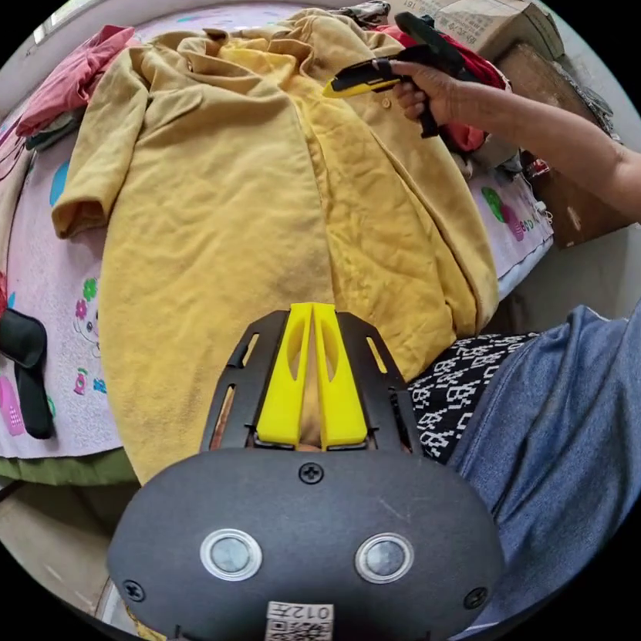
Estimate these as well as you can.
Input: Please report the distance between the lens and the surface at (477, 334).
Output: 31.4 centimeters
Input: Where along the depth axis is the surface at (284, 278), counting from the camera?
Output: 22.0 centimeters
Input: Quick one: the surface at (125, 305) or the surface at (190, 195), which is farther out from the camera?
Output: the surface at (190, 195)
